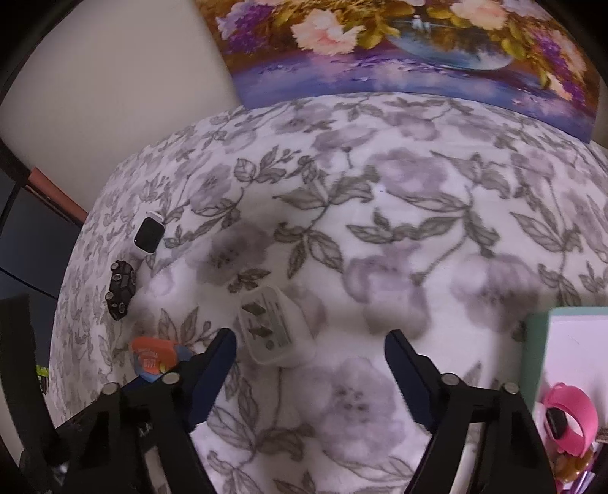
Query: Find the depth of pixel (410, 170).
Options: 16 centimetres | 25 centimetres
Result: 16 centimetres
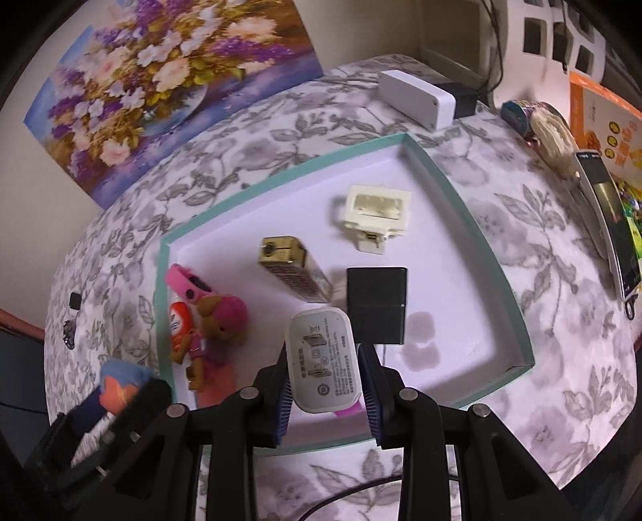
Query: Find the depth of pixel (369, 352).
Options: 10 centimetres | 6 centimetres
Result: 10 centimetres
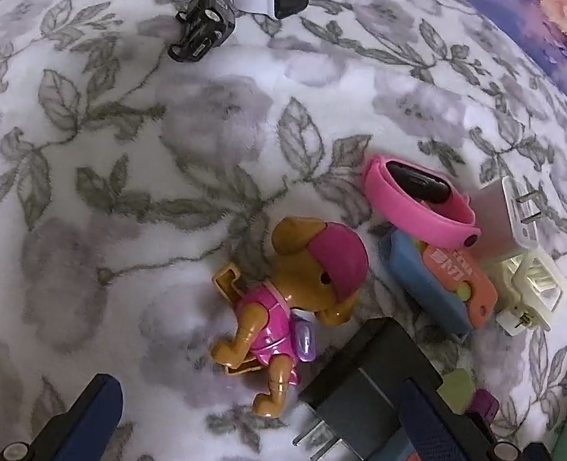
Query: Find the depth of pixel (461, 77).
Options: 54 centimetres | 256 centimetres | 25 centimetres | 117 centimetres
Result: 25 centimetres
